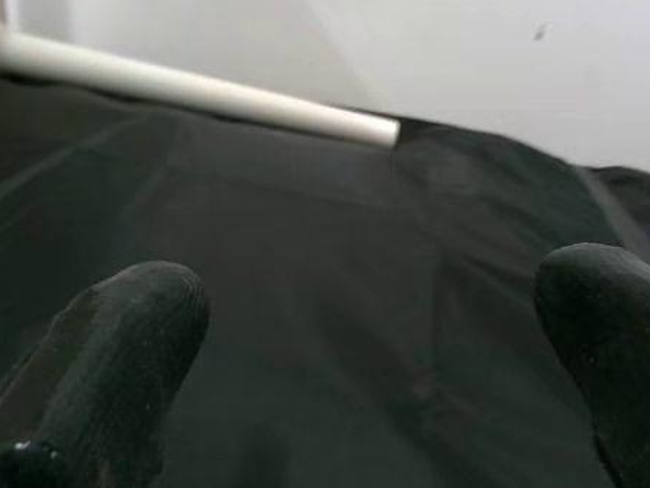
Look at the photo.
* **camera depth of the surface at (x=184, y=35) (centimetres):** 57
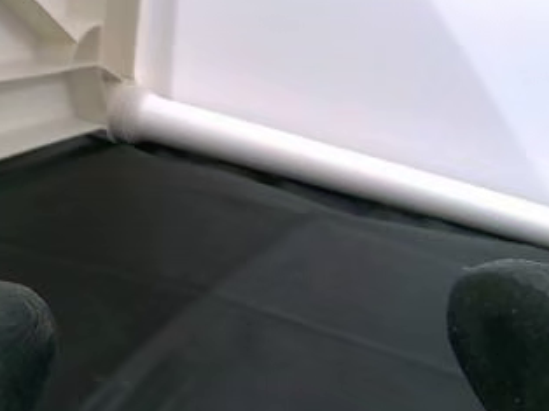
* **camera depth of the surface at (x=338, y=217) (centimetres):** 46
